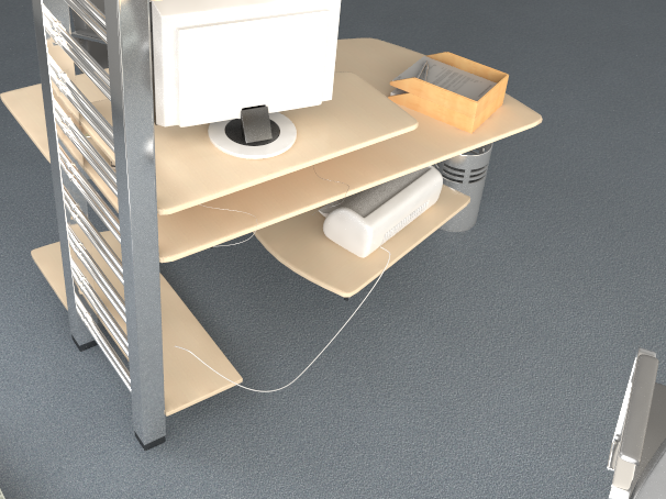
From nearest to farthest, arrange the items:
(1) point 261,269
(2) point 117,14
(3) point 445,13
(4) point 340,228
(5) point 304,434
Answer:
(2) point 117,14
(5) point 304,434
(4) point 340,228
(1) point 261,269
(3) point 445,13

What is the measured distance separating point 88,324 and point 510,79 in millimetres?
2586

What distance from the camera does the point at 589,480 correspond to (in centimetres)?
300

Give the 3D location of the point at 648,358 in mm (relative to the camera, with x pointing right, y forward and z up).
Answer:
(729, 2296, -251)

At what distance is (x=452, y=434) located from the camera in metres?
3.09

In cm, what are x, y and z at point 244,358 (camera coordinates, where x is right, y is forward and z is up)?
(-29, 325, -36)

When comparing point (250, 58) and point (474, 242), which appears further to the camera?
point (474, 242)

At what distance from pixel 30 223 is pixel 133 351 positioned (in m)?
1.22

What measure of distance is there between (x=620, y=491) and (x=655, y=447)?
0.34 meters

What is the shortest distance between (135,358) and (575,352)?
1548mm

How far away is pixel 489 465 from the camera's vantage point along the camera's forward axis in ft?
9.88

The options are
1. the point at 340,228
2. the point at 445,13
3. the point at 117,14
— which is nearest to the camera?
the point at 117,14

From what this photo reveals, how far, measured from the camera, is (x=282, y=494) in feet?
9.41

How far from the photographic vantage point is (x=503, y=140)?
438 cm

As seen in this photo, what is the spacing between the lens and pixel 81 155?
275cm

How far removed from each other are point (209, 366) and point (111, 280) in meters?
0.61

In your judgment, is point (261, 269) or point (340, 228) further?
point (261, 269)

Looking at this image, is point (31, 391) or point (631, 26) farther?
point (631, 26)

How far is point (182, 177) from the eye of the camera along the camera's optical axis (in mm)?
2512

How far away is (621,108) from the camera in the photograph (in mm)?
4676

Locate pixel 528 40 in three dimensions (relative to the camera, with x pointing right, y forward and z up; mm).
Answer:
(1032, 5137, 1108)

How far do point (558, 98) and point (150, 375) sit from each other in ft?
9.02

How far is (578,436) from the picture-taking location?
10.3 ft
